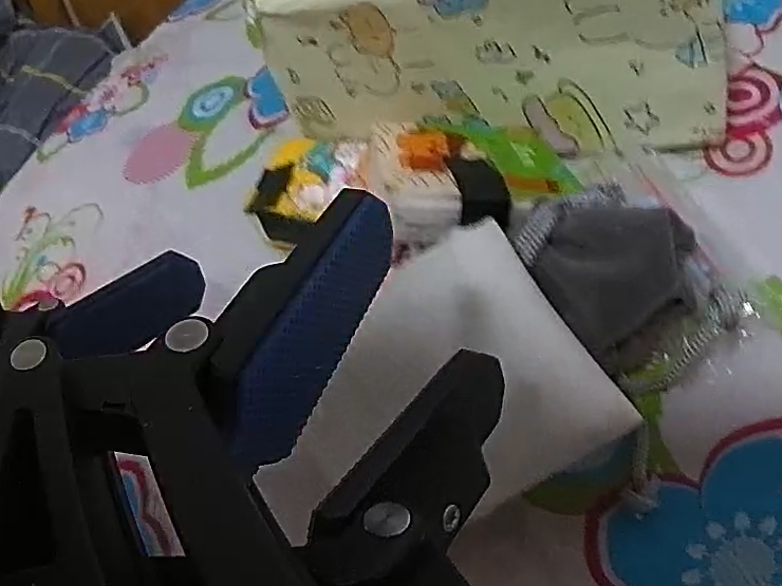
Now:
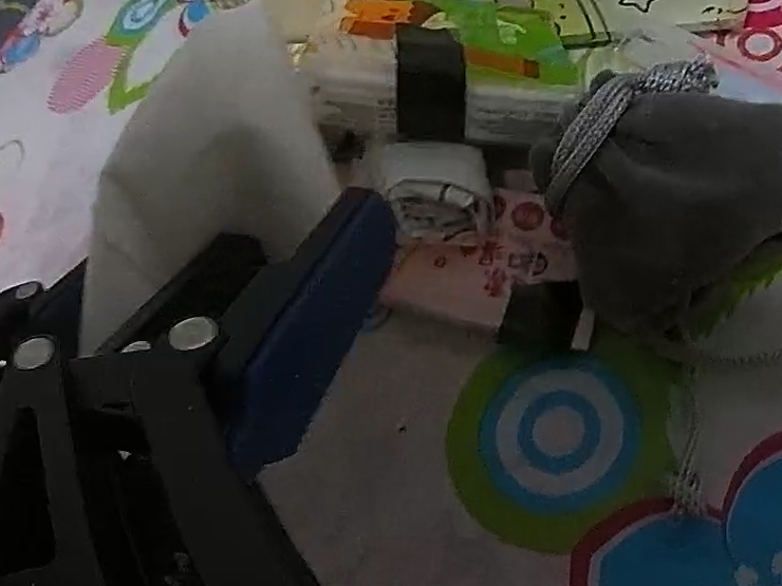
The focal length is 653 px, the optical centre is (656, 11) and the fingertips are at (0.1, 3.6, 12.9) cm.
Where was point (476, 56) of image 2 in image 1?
[512, 181]
